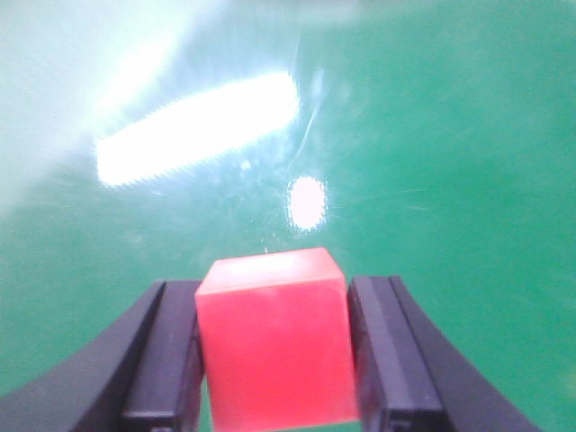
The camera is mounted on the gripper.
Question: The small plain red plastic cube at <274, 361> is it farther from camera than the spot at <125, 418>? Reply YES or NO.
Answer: YES

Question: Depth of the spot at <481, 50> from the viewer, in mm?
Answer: 439 millimetres

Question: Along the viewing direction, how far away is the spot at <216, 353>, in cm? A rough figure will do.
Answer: 10 centimetres

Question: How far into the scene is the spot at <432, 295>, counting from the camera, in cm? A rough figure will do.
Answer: 35 centimetres

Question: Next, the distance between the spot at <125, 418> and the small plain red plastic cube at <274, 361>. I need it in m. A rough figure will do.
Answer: 0.04 metres

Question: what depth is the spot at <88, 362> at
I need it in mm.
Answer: 79 millimetres

